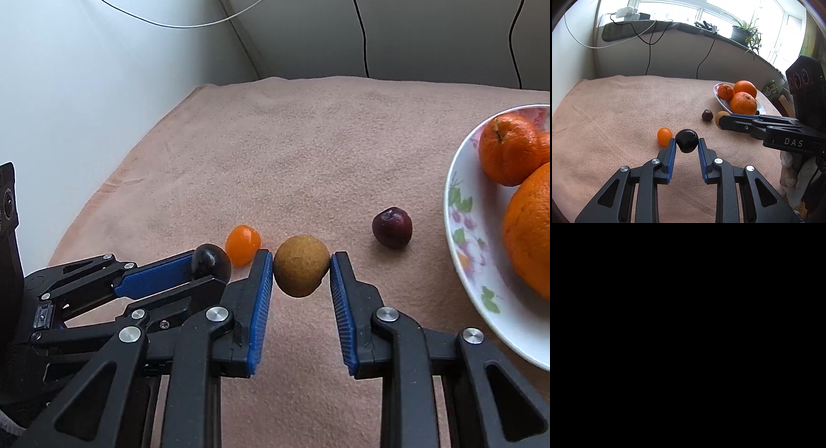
<question>camera to the brown round fruit @ (301, 272) distance pls
No need to be exact.</question>
<answer>Approximately 12 cm</answer>
<question>How much distance lies between pixel (289, 41) and the brown round fruit @ (301, 272), point to point? No need to be exact.</question>
<answer>Approximately 47 cm</answer>
<question>Is pixel (151, 192) nearer to the point the photo was taken from than pixel (289, 41)? True or false?</question>
<answer>True</answer>
<question>how about pixel (282, 299), is it farther than 10 cm from the camera
True or false?</question>
<answer>True</answer>
<question>Is pixel (164, 355) or pixel (109, 67) the nearer one?</question>
<answer>Pixel (164, 355)</answer>
<question>Which is the more distant of pixel (422, 8) and pixel (318, 62)?</question>
<answer>Pixel (318, 62)</answer>
